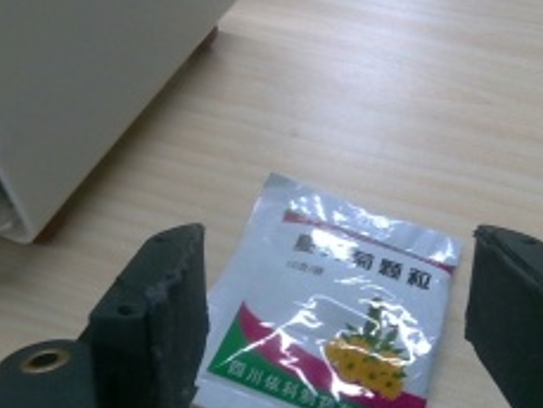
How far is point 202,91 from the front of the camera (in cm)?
22.8

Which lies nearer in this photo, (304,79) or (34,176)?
(34,176)

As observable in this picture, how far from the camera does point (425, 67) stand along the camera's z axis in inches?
9.59

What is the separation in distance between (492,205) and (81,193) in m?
0.150

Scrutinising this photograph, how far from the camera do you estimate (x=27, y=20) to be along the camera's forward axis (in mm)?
126

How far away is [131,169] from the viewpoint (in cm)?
19.6

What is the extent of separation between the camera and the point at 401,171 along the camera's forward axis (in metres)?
0.198

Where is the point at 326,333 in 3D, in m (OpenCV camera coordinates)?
(0.016, 0.036, 0.144)

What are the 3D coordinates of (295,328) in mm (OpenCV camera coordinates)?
(7, 35, 144)

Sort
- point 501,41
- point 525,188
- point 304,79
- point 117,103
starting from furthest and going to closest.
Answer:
point 501,41
point 304,79
point 525,188
point 117,103

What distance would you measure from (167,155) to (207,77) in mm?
51

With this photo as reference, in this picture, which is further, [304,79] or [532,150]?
[304,79]

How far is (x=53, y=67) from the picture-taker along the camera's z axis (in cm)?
13.8

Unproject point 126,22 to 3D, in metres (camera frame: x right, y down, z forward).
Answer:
(-0.045, -0.056, 0.164)

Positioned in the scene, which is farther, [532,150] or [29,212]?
[532,150]

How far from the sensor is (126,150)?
0.666ft

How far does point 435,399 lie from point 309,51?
17.1cm

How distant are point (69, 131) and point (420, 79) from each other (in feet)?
0.515

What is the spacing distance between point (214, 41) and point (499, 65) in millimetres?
137

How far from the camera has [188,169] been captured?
197 mm

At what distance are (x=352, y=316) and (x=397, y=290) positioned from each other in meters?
0.017

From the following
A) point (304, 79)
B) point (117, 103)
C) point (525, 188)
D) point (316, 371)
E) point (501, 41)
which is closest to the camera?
point (316, 371)

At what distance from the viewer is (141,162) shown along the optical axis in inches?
7.83
